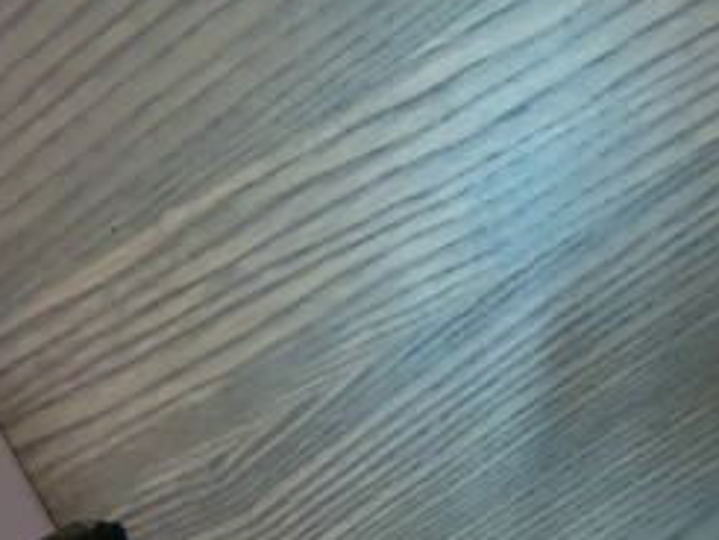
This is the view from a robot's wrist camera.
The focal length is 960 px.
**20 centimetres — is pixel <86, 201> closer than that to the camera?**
no

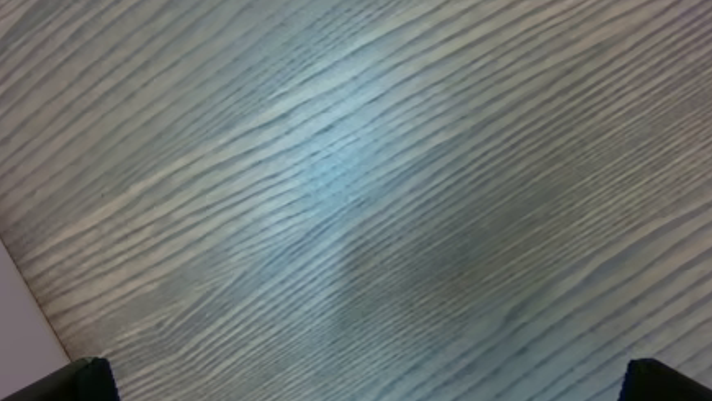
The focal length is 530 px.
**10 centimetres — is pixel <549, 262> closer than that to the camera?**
no

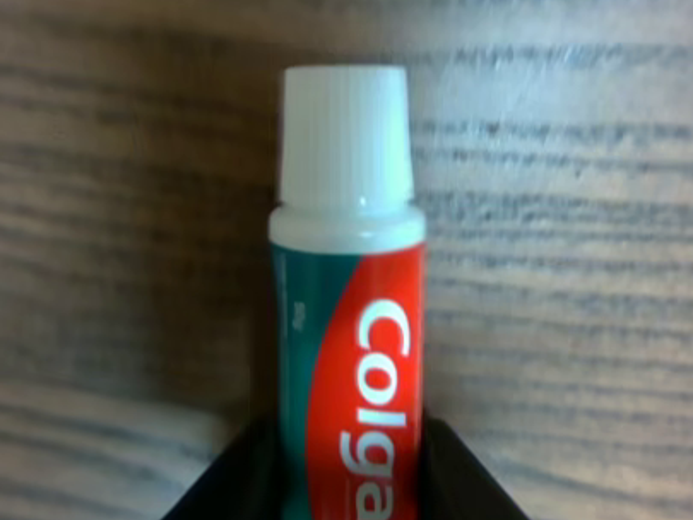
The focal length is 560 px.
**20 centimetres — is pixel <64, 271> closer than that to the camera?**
yes

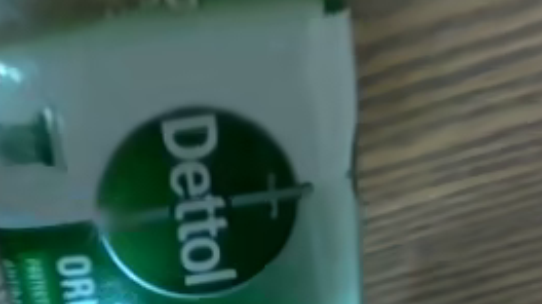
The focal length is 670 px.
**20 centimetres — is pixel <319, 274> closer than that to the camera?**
yes

